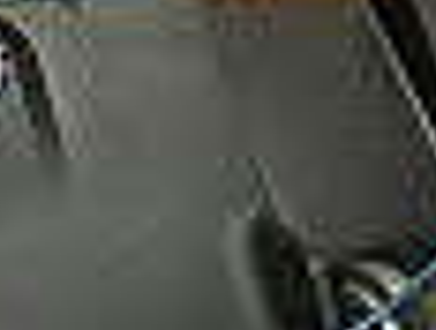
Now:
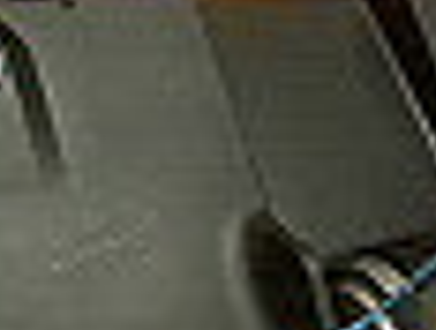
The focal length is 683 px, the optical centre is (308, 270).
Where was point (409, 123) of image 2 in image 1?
[409, 119]
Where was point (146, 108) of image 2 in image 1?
[150, 109]
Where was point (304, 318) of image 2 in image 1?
[307, 319]
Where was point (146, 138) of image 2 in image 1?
[150, 139]
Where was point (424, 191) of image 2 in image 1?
[425, 189]
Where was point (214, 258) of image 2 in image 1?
[217, 259]
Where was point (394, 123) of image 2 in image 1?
[395, 120]
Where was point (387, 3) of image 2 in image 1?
[388, 2]
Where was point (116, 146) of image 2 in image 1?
[120, 146]
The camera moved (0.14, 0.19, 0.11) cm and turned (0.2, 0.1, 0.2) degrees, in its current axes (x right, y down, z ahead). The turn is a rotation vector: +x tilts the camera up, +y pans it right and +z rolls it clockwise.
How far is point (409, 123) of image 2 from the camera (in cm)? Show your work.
Match in image 1: (409, 119)
Lens distortion: small
Corrected for the turn = (409, 119) rotated by (-0.2, -0.1, -0.2) degrees = (407, 121)
Shift in x = 407 - 409 = -2 px, too small to triangulate
Depth by eye ~ 59.4 cm
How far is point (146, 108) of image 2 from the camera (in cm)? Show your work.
Match in image 1: (150, 109)
Lens distortion: small
Corrected for the turn = (150, 109) rotated by (-0.2, -0.1, -0.2) degrees = (148, 112)
Shift in y = 112 - 108 = 4 px, too small to triangulate
Depth by eye ~ 46.8 cm
